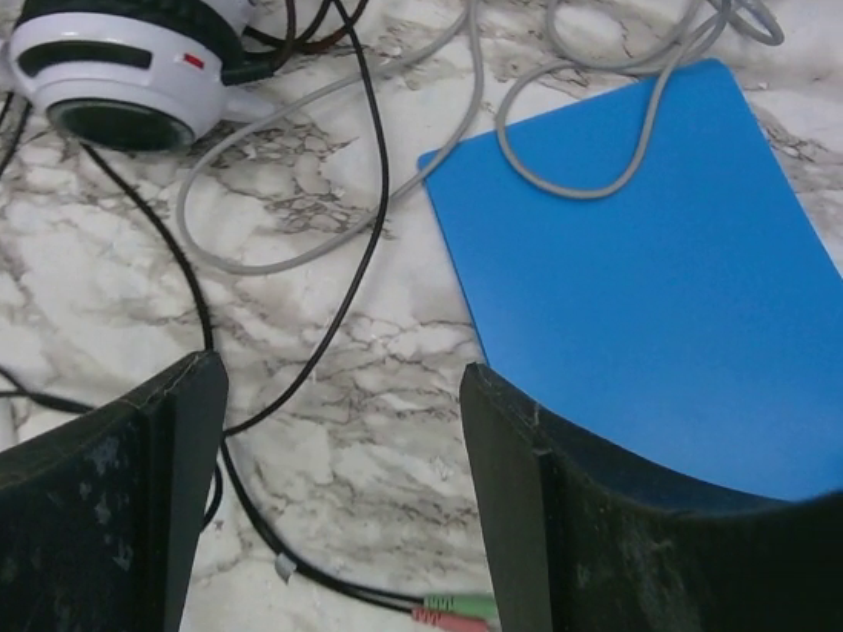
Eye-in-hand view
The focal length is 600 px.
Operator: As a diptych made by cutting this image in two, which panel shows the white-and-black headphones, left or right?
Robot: left
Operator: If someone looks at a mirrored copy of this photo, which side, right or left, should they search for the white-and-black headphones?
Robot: right
